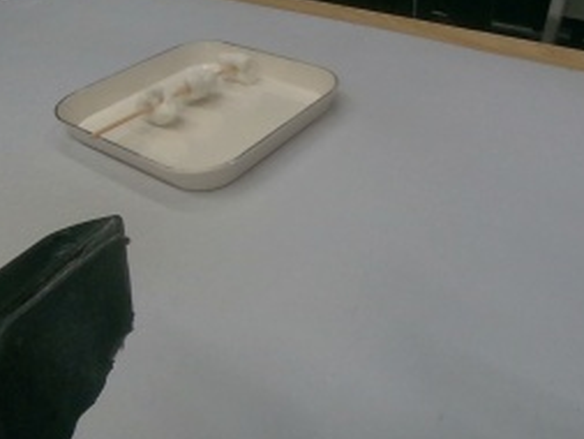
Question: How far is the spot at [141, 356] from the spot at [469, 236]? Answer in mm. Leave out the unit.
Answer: 161

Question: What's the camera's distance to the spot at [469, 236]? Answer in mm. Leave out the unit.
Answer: 246

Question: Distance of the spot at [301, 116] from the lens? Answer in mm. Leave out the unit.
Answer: 313

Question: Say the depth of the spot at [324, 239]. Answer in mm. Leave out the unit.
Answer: 251

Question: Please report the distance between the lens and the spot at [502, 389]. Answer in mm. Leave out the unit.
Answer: 184

